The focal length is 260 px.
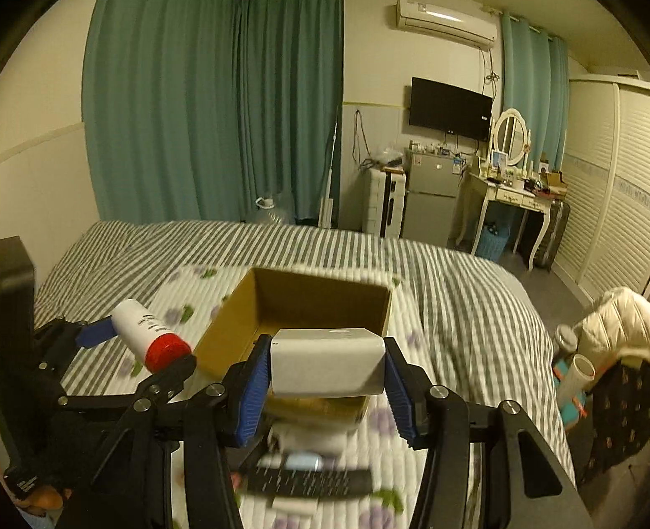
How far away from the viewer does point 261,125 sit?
2.056 meters

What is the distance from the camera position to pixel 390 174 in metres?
1.719

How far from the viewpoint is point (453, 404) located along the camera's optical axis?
6.4 centimetres

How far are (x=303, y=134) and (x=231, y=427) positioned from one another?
234.5 cm

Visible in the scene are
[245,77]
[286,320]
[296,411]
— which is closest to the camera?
[296,411]

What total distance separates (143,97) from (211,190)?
0.945 meters

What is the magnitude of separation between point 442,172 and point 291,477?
6.476 feet

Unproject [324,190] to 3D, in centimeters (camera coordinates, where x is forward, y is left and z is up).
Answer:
(225.9, 0.2, 67.2)

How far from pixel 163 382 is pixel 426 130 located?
2311mm

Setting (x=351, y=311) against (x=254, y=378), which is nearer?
(x=254, y=378)

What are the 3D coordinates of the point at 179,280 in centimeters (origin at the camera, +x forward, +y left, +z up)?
(52.1, 33.2, -3.3)

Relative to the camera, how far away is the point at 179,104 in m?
1.169

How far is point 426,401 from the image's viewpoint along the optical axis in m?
0.070

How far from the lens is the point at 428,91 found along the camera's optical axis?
1623 millimetres

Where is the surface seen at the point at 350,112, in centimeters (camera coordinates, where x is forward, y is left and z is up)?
(190.1, -21.0, 129.3)

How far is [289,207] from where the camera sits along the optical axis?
2.268 meters

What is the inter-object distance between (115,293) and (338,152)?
6.741 ft

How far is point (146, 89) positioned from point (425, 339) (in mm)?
1629

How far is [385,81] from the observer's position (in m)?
1.706

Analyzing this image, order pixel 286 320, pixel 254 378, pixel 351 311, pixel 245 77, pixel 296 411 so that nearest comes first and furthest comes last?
pixel 254 378
pixel 296 411
pixel 351 311
pixel 286 320
pixel 245 77

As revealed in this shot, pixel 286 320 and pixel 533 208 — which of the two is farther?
pixel 533 208

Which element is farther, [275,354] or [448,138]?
[448,138]

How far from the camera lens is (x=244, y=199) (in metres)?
2.352
